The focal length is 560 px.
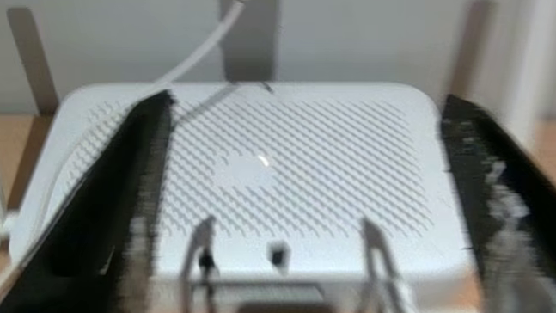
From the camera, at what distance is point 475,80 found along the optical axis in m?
0.322

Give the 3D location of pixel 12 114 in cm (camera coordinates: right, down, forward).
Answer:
(-16.0, -2.5, 33.2)

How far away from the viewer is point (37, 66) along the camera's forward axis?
1.009ft

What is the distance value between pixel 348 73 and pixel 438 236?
0.106 metres

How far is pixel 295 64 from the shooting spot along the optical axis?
12.24 inches

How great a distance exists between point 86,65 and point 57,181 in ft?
0.238

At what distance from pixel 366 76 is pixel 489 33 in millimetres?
69

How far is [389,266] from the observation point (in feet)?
0.832

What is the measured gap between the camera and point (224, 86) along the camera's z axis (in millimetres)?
318

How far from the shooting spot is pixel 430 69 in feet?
1.035

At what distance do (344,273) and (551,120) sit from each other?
18.4cm

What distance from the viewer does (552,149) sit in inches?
13.80

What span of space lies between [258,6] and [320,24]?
1.34 inches

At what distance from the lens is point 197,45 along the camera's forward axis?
0.300 metres

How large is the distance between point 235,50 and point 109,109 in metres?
0.075

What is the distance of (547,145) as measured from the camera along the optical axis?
354 mm

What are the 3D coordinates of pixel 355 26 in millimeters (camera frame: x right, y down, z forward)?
(41, -69, 295)

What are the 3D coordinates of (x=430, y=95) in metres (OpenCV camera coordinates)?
(0.089, -0.036, 0.328)
